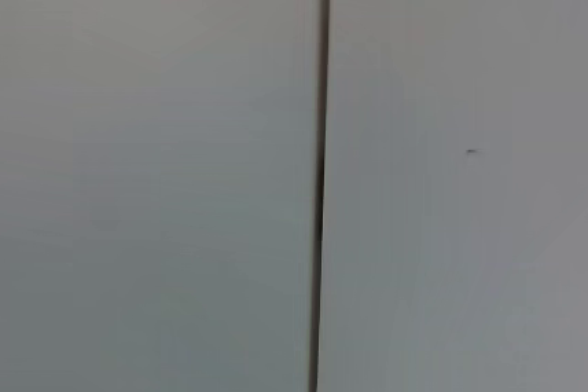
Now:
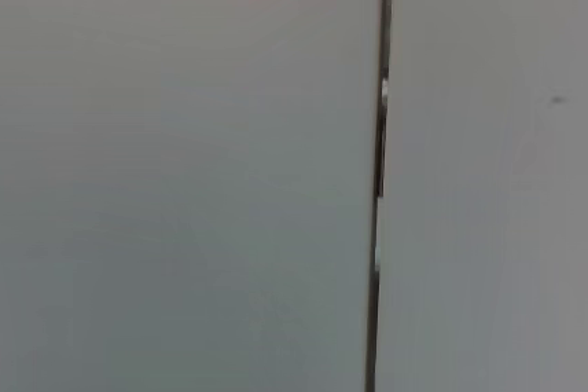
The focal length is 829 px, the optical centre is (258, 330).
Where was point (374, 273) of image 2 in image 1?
[316, 299]
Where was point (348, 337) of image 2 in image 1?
[291, 360]
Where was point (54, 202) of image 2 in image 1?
[33, 234]
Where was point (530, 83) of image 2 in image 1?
[448, 138]
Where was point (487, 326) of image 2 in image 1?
[413, 352]
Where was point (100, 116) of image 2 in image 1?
[76, 159]
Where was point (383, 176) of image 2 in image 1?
[321, 217]
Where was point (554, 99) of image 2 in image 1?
[468, 153]
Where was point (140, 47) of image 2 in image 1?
[111, 100]
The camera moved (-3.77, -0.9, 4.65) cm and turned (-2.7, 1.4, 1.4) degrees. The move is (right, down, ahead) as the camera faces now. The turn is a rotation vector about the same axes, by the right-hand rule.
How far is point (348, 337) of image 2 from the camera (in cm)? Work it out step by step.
Match in image 1: (291, 360)
Lens distortion: small
Corrected for the turn = (291, 360) rotated by (2.7, -1.4, -1.4) degrees = (271, 320)
Shift in x = 271 - 348 = -77 px
Pixels from centre = 271 - 258 = 13 px
Depth = (focal length * move right - pixels from centre * move ahead) / shift = (829 * (-3.77) - 13 * 4.65) / (-77) = (-3125.33 - 60.45) / (-77) = -3185.78 / (-77) = 41.4 cm
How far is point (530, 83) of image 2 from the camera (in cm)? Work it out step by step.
Match in image 1: (448, 138)
Lens distortion: small
Corrected for the turn = (448, 138) rotated by (2.7, -1.4, -1.4) degrees = (424, 93)
Shift in x = 424 - 530 = -106 px
Pixels from centre = 424 - 258 = 166 px
Depth = (focal length * move right - pixels from centre * move ahead) / shift = (829 * (-3.77) - 166 * 4.65) / (-106) = (-3125.33 - 771.9) / (-106) = -3897.23 / (-106) = 36.8 cm
